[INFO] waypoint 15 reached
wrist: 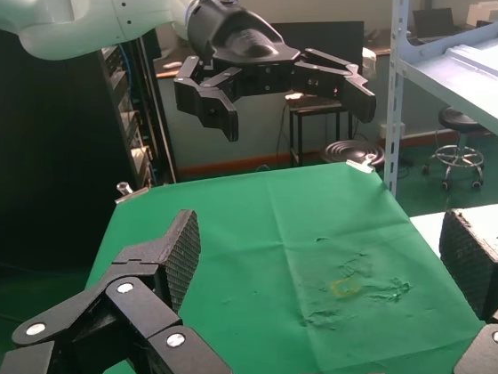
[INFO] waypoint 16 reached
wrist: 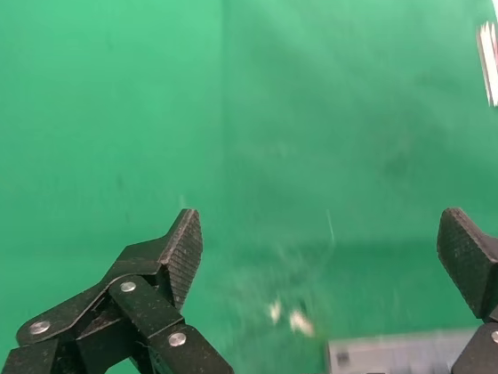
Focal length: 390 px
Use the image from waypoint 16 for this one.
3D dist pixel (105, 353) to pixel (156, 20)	0.30m.
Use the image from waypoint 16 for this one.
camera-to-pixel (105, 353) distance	0.10m.
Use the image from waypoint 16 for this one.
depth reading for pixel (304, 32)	0.34m.
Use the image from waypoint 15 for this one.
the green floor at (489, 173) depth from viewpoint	2.39m.
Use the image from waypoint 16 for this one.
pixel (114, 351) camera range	0.10m.
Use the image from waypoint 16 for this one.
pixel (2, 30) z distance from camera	0.34m.
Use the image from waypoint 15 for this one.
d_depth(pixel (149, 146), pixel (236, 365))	1.92m.
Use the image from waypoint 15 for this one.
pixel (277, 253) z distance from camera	0.68m.
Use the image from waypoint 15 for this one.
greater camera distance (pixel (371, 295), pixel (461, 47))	Pixel (461, 47).
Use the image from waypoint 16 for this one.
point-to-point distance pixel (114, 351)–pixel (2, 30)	0.33m.
